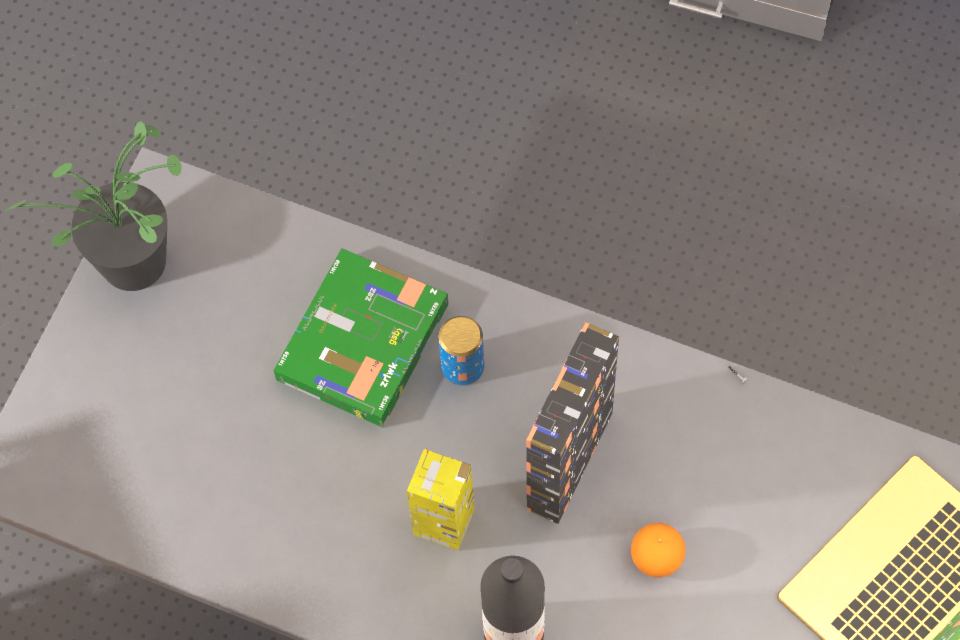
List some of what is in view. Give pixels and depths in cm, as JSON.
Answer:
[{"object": "box", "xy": [571, 422], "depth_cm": 307.1}]

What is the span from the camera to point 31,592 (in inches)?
156.90

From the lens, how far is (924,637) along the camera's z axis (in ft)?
10.596

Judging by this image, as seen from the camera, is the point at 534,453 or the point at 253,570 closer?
the point at 534,453

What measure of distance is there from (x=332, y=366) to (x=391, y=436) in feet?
0.456

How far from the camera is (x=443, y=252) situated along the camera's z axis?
4239mm

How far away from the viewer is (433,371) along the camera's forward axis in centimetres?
342.9

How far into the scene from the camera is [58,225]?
428.1 cm

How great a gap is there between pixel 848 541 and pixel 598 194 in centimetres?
118.4

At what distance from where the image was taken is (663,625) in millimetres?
3259

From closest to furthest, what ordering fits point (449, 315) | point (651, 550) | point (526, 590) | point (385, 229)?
point (526, 590)
point (651, 550)
point (449, 315)
point (385, 229)

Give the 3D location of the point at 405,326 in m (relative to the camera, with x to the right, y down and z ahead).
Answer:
(-0.114, 0.010, 3.415)

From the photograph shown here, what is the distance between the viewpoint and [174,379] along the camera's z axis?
3.433m

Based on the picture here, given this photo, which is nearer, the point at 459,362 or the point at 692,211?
the point at 459,362

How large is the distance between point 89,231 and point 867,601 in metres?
1.288

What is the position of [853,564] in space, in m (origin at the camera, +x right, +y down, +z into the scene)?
(0.548, 0.359, 3.277)

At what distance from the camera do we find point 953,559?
10.748 feet

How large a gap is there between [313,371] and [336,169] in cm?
99.9
